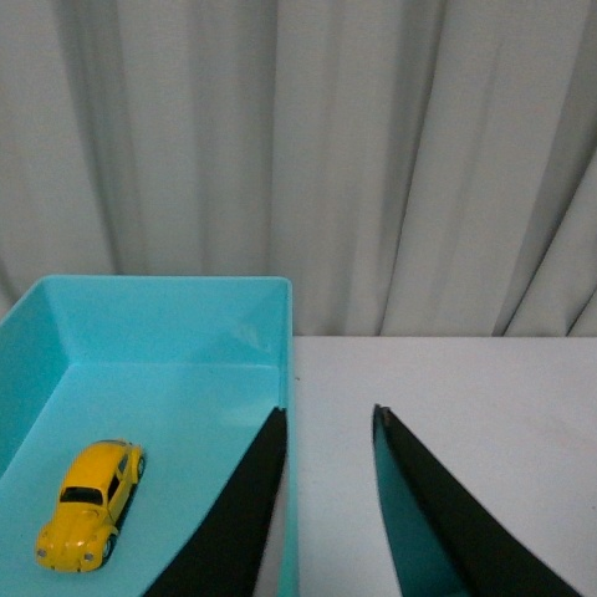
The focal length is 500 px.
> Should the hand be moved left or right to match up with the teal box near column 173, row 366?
left
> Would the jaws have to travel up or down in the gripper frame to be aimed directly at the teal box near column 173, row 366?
down
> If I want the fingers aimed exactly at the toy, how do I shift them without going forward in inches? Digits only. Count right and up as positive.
[-5.3, -8.5]
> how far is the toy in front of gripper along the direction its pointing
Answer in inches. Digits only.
4.6
